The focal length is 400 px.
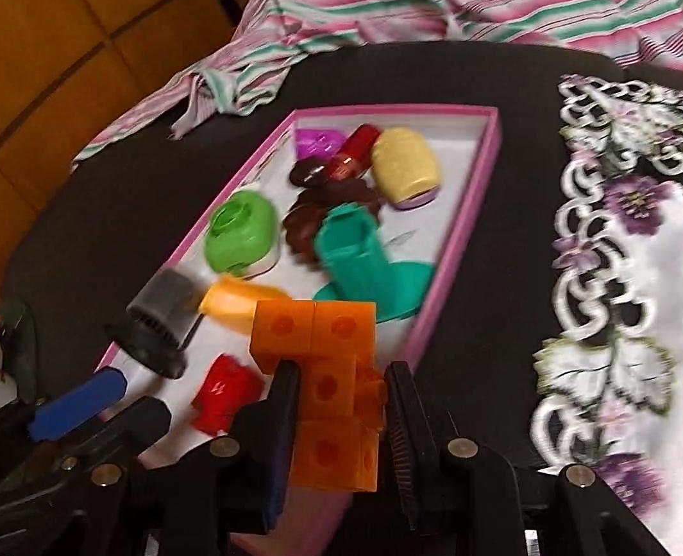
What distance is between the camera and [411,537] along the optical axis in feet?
0.466

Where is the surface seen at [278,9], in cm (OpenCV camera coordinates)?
(-10.1, -43.0, 52.3)

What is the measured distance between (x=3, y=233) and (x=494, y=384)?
85.5 cm

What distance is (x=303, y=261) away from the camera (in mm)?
256

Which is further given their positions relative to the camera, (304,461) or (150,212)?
(150,212)

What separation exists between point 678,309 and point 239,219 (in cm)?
26.5

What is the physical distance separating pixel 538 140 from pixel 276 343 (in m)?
0.239

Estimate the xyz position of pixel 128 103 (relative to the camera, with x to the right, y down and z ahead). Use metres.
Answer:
(-0.508, -0.414, 0.775)

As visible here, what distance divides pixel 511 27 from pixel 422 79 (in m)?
0.240

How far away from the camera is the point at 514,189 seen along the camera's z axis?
23.1 cm

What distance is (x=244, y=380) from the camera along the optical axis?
20.3 centimetres

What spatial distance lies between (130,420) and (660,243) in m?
0.283

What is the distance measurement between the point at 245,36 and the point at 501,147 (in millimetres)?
489

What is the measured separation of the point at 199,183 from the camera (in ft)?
1.246

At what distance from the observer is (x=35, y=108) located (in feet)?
1.888

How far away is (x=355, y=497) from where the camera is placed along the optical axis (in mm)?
160

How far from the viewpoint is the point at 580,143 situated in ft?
0.765

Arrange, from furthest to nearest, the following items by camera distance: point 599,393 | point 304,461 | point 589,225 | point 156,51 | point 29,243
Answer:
point 156,51
point 29,243
point 589,225
point 599,393
point 304,461

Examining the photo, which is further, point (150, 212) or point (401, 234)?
point (150, 212)

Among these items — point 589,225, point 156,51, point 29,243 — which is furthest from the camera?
point 156,51

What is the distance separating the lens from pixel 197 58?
0.913 metres

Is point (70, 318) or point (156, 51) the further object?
point (156, 51)

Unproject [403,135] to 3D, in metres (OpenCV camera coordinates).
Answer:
(0.043, -0.098, 0.258)
